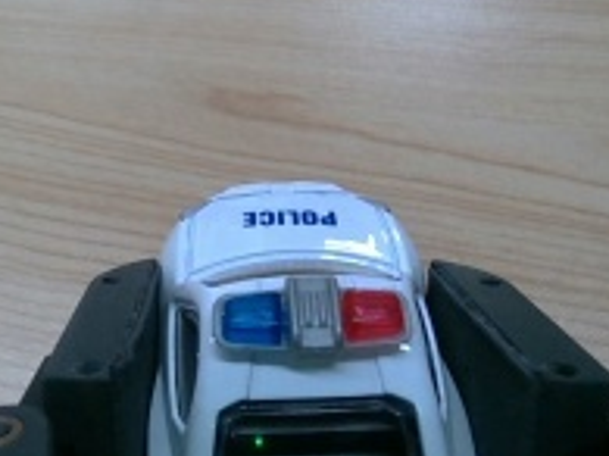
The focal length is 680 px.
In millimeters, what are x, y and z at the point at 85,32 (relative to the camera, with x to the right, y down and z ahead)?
(-52, -46, 158)

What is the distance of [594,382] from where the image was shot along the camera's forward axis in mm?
68

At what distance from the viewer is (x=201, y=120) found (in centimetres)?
14.5

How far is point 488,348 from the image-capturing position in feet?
0.257

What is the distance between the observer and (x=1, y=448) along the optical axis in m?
0.060

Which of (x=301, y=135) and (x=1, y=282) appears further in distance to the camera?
(x=301, y=135)

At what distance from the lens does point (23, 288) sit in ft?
0.403

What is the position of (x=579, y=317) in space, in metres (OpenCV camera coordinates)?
(0.048, 0.016, 0.125)

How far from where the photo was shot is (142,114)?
146 millimetres

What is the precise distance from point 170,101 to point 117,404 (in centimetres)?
9.3

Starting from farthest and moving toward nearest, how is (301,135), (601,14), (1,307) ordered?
(601,14)
(301,135)
(1,307)

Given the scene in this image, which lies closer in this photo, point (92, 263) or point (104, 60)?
point (92, 263)

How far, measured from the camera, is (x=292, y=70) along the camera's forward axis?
15.4cm

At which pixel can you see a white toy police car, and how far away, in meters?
(301, 420), 0.065 meters

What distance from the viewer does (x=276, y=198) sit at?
0.295 feet

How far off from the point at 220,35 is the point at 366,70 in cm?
3.5
